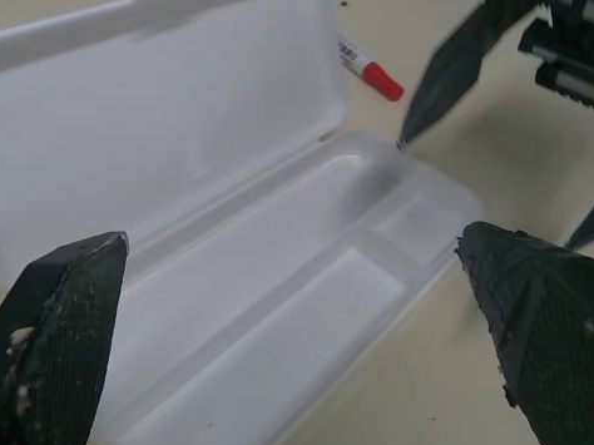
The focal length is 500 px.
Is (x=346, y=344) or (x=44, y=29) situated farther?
(x=346, y=344)

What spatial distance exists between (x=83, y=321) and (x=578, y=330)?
0.234 feet

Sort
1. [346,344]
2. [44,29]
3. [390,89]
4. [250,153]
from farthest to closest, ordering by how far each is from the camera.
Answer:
[390,89] → [250,153] → [346,344] → [44,29]

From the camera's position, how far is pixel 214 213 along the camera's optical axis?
225 mm

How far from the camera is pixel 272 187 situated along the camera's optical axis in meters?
0.24

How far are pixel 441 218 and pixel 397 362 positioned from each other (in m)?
0.09

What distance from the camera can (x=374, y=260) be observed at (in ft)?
0.74

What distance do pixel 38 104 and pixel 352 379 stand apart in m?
0.15

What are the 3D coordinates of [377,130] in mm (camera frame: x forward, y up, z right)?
(298, 55, 48)

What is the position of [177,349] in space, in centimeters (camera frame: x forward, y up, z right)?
(17.9, -4.6, -4.3)

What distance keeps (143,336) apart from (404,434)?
0.10 m

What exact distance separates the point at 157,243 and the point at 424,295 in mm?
115

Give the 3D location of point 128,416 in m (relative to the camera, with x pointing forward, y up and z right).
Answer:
(0.160, -0.063, -0.055)

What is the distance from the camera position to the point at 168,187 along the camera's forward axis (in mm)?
206

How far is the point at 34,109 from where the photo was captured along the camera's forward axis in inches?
6.31

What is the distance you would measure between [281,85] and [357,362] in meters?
0.13

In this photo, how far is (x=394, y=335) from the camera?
0.20m

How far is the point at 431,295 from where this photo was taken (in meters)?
0.22

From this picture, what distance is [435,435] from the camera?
17.4 cm

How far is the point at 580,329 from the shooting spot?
0.07m

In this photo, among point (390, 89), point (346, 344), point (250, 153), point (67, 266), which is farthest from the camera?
point (390, 89)

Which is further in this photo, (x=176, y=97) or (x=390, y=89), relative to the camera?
(x=390, y=89)

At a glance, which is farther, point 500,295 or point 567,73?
point 567,73
